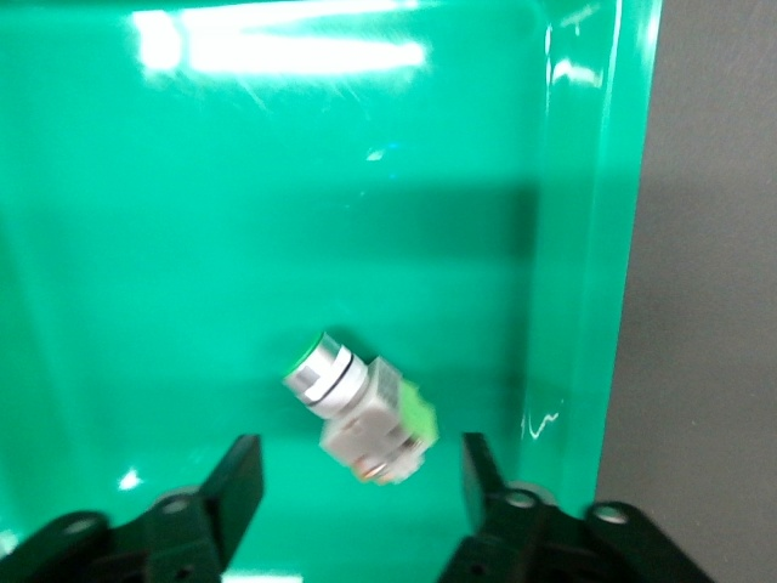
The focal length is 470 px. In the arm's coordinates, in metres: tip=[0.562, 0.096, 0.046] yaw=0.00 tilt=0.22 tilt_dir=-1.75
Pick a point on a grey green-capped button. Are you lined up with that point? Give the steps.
Grey green-capped button: at (358, 407)
Going straight down, the gripper lands at: (367, 444)
Gap right in the image ≈ -0.003 m
Gap up in the image ≈ 0.014 m
Image right, in the arm's axes = (cos(yaw), sin(yaw)) = (cos(0.00), sin(0.00)) = (1.000, 0.000)
Image up, in the arm's axes = (-sin(yaw), cos(yaw)) = (0.000, 1.000)
Move = gap right * image right + gap up * image up = -0.003 * (1.000, 0.000) + 0.014 * (0.000, 1.000) = (-0.003, 0.014) m
Goal = tip + move = (0.562, 0.096) + (-0.003, 0.014) = (0.559, 0.110) m
Distance to move = sqrt((-0.003)^2 + 0.014^2) = 0.014 m
Lined up (within 0.02 m)? 0.014 < 0.02, so yes
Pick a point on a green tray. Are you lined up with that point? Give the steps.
Green tray: at (147, 269)
Going straight down, the gripper lands at: (367, 444)
Gap right in the image ≈ -0.092 m
Gap up in the image ≈ 0.062 m
Image right, in the arm's axes = (cos(yaw), sin(yaw)) = (cos(0.00), sin(0.00)) = (1.000, 0.000)
Image up, in the arm's axes = (-sin(yaw), cos(yaw)) = (0.000, 1.000)
Move = gap right * image right + gap up * image up = -0.092 * (1.000, 0.000) + 0.062 * (0.000, 1.000) = (-0.092, 0.062) m
Goal = tip + move = (0.562, 0.096) + (-0.092, 0.062) = (0.470, 0.158) m
Distance to move = sqrt((-0.092)^2 + 0.062^2) = 0.111 m
Lined up (within 0.02 m)? 0.111 >= 0.02, so no
